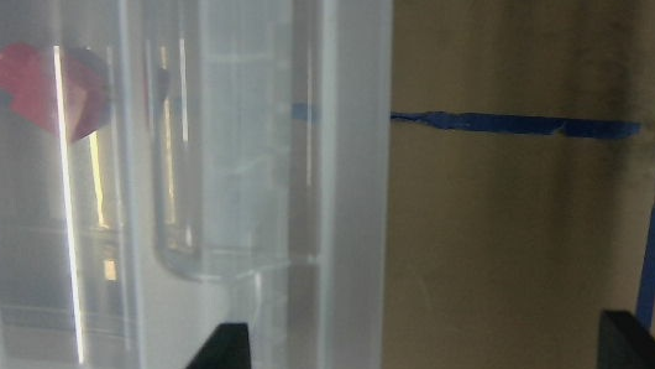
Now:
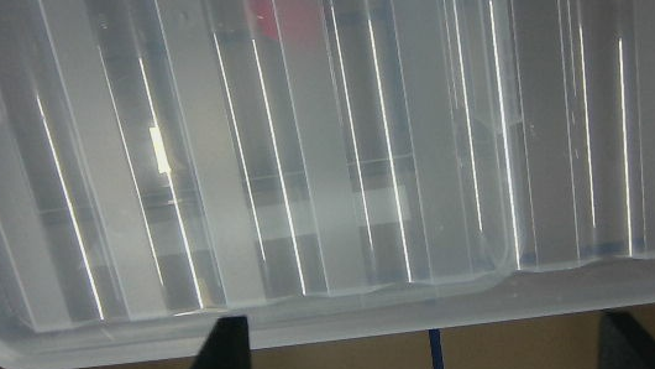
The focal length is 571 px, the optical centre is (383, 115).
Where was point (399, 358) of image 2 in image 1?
out of view
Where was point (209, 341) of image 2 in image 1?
on the gripper
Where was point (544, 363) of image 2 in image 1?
out of view
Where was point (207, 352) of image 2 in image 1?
on the gripper
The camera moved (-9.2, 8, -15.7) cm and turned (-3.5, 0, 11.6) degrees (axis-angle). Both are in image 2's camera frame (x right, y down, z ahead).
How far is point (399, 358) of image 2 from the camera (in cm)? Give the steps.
Same point in image 1: out of view, so can't triangulate
Depth ≈ 55.4 cm
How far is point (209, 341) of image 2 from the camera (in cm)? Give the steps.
Same point in image 1: it moves with the camera, so can't triangulate
Depth ≈ 13.1 cm
